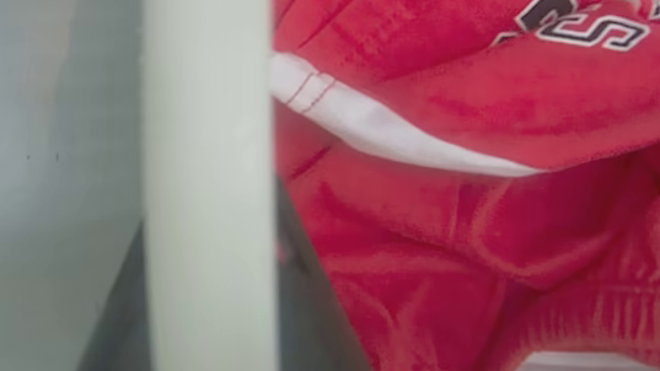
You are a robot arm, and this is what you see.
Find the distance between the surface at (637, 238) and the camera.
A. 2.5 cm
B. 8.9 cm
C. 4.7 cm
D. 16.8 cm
D.

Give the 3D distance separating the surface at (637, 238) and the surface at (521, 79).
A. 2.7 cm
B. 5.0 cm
B.

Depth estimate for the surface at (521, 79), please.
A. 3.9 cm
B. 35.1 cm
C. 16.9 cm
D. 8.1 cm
C.

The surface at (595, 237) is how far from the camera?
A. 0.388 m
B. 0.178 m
B.

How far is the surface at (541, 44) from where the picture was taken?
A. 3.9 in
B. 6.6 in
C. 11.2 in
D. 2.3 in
B.

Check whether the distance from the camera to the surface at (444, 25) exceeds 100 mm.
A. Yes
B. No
A.

